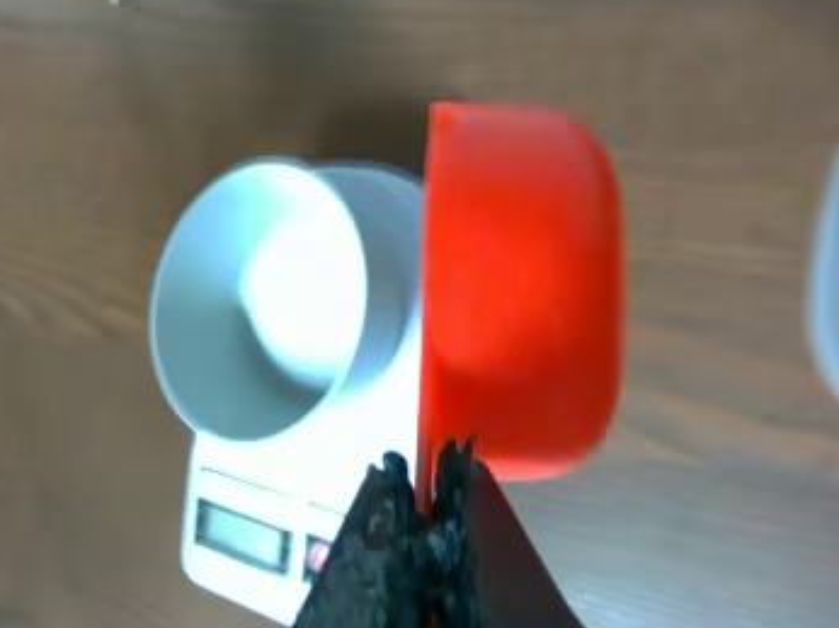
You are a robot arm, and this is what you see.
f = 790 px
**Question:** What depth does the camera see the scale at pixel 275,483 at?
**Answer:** About 38.3 cm.

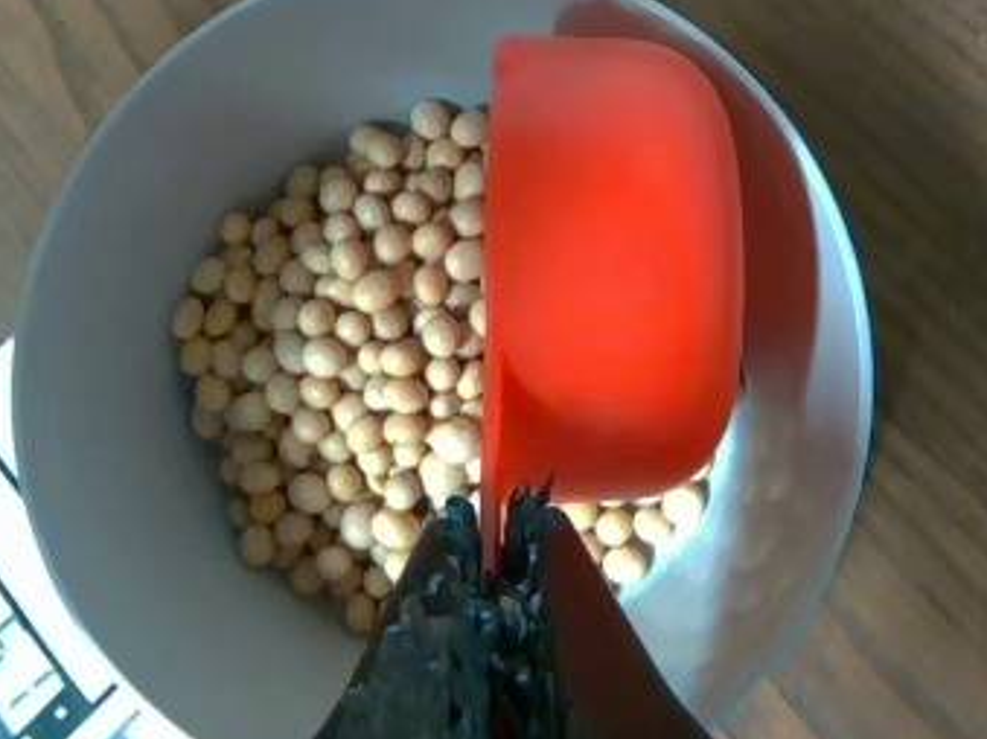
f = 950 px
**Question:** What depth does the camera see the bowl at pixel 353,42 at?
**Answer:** About 15.3 cm.

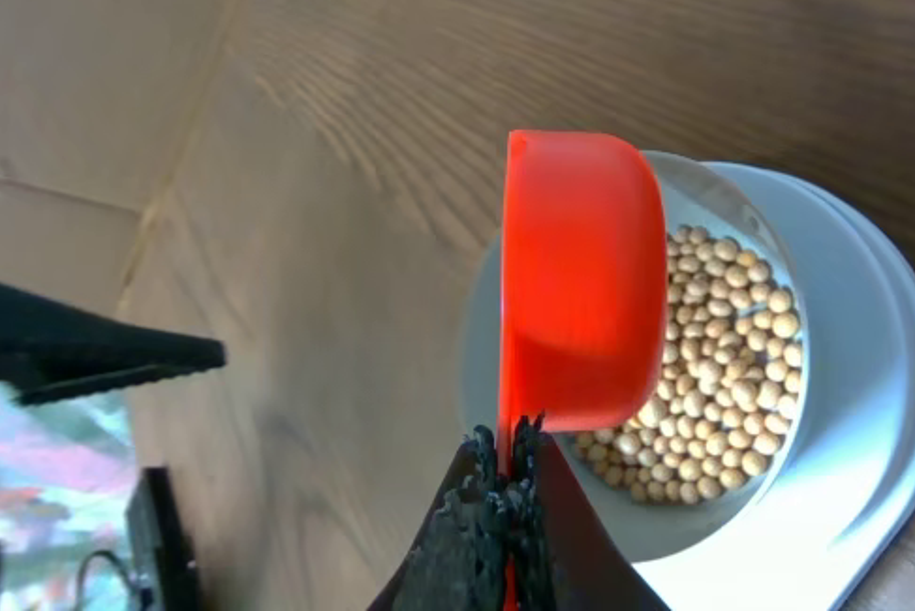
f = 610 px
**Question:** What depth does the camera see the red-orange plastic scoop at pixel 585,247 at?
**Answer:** About 10.6 cm.

